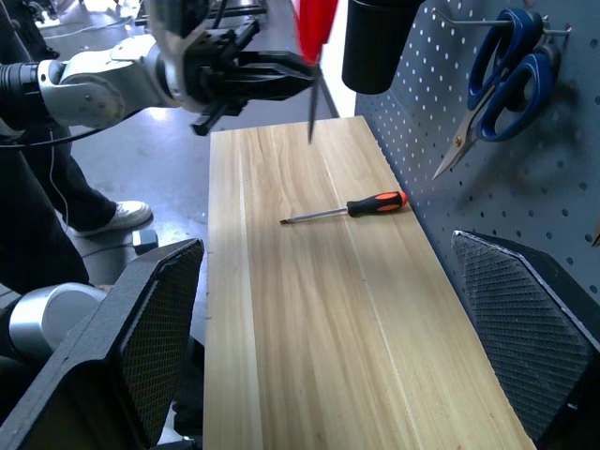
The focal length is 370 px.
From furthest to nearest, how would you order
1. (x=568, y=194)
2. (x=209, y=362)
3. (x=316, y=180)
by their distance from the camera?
(x=316, y=180) → (x=209, y=362) → (x=568, y=194)

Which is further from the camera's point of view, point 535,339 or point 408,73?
point 408,73

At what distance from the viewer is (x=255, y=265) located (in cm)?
46.0

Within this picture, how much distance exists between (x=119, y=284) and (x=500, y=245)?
82 mm

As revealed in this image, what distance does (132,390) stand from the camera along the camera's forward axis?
0.202ft

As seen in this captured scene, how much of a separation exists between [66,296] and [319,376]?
11.10 inches

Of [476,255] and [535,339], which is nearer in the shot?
[535,339]

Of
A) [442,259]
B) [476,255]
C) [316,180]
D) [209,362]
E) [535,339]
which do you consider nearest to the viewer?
[535,339]

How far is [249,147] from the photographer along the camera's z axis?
0.633m

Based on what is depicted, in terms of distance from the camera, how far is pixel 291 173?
580 millimetres

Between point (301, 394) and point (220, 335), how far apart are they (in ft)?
0.350

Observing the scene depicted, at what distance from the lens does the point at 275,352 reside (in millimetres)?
381

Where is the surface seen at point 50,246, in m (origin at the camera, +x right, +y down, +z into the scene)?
(-0.569, 0.056, 0.846)

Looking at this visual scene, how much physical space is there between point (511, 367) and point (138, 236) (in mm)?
1405

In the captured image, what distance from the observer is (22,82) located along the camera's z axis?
1.064ft

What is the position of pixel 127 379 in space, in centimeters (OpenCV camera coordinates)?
(-2.8, 2.6, 6.0)

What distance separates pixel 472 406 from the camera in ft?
1.101

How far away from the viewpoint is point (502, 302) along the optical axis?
0.268 ft

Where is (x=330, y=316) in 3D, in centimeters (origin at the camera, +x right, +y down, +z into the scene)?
(3.8, 10.4, 40.7)

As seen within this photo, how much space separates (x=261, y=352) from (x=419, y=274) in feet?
0.674

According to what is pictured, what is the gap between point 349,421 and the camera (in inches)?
13.05

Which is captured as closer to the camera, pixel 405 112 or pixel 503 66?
pixel 503 66

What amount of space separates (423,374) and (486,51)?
28.7 centimetres
